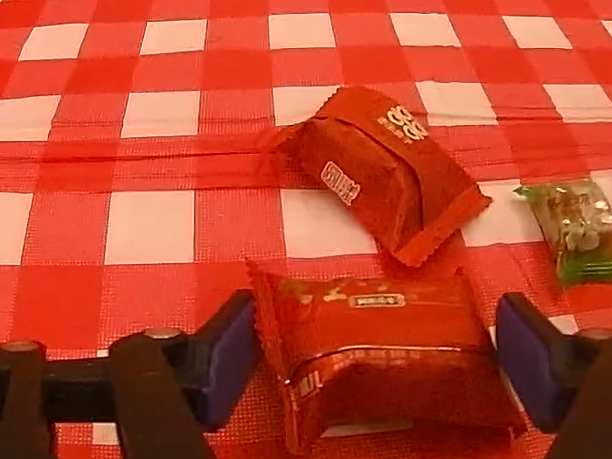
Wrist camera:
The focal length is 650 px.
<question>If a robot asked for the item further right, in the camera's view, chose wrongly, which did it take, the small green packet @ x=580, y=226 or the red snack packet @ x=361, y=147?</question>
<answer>the red snack packet</answer>
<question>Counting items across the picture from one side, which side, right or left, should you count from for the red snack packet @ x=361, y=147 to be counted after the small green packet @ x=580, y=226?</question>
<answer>right</answer>
